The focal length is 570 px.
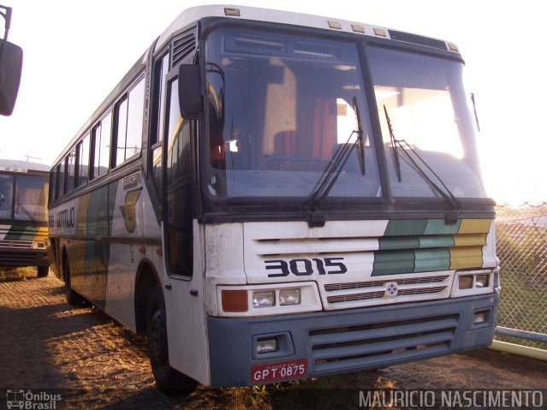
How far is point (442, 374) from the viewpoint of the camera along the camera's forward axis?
5.64 meters

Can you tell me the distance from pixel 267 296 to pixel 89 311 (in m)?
7.57

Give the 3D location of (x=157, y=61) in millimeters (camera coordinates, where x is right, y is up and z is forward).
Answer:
(-1057, 1315, 5226)

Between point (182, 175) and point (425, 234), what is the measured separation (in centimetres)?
189

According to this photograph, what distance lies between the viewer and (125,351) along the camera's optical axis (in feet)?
22.7

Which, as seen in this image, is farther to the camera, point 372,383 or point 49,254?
point 49,254

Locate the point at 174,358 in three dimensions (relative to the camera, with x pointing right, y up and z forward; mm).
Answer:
(-780, -1203, 4488)

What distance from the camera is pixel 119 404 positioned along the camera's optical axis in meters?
4.87

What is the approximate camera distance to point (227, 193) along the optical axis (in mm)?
3863

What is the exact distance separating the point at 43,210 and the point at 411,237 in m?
14.2

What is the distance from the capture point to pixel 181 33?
15.0ft

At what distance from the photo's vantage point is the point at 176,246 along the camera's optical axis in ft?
14.4

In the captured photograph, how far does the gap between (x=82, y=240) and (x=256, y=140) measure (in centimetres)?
568

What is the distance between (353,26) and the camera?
15.3ft

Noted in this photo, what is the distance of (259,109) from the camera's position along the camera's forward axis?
422 cm

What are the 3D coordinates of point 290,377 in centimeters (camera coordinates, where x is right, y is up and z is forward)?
(11, -115, 383)

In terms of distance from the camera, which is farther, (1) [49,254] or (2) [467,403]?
(1) [49,254]

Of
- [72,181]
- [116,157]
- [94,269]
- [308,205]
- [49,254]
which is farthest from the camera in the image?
[49,254]

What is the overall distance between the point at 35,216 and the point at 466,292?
14.1 m

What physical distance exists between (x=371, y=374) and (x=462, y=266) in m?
1.51

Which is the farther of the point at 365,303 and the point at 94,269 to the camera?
the point at 94,269

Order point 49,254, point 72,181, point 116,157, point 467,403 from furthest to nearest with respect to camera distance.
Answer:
point 49,254, point 72,181, point 116,157, point 467,403

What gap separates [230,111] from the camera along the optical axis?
4078 mm
